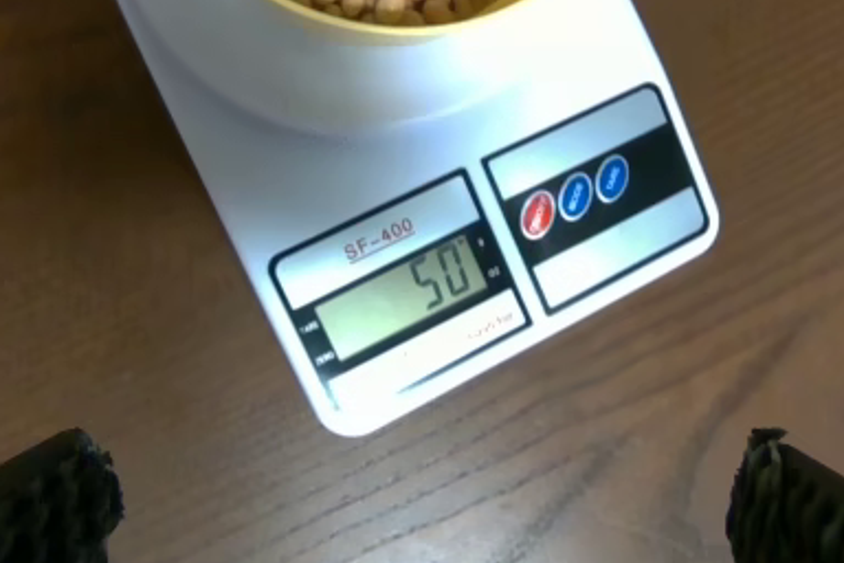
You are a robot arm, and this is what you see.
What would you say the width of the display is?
To fit around the display, the fingers should spread 0.7 inches.
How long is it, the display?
The actual length of the display is close to 2.0 inches.
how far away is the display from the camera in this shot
Along the camera's viewing axis, the display is 8.9 inches out.
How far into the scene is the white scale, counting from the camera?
The distance from the camera to the white scale comes out to 8.9 inches.
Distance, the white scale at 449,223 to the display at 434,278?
The straight-line distance between the white scale at 449,223 and the display at 434,278 is 0.7 inches.
